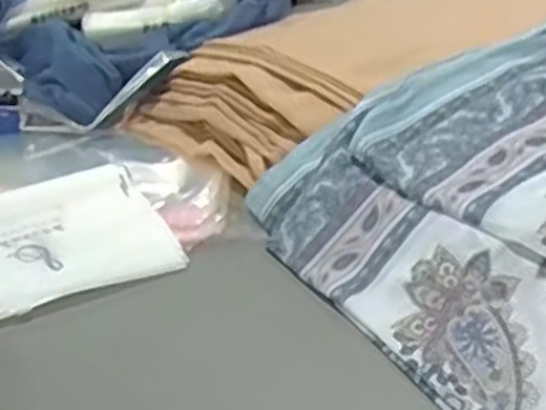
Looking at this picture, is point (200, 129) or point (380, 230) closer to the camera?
point (380, 230)

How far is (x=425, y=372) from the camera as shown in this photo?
0.592m

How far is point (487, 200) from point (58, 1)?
0.612 m

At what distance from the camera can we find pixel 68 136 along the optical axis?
887mm

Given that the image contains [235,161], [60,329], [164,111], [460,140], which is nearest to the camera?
[60,329]

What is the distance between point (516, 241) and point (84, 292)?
0.350 metres

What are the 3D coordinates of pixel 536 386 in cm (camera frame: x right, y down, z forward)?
(18.4, 12.7, 57.3)

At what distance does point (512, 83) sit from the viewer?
776 mm

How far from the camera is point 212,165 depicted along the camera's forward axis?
826mm

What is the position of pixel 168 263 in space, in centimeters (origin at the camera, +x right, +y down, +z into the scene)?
(-9.0, 5.0, 69.2)

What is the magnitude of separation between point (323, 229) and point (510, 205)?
0.509ft

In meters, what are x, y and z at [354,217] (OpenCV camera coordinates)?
(0.070, 0.010, 0.701)

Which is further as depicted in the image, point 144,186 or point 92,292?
point 144,186

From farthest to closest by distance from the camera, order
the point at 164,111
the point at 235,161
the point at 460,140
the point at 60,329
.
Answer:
the point at 164,111 > the point at 235,161 > the point at 460,140 > the point at 60,329

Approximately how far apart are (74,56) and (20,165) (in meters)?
0.140

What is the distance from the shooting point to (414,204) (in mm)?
684

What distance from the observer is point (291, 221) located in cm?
71.9

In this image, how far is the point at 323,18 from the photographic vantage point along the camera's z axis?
3.450 feet

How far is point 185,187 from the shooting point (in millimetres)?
795

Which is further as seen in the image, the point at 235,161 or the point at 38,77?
the point at 38,77

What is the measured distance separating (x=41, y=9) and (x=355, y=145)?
0.499 metres

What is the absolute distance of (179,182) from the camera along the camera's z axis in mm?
807

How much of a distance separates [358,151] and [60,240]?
0.278 m
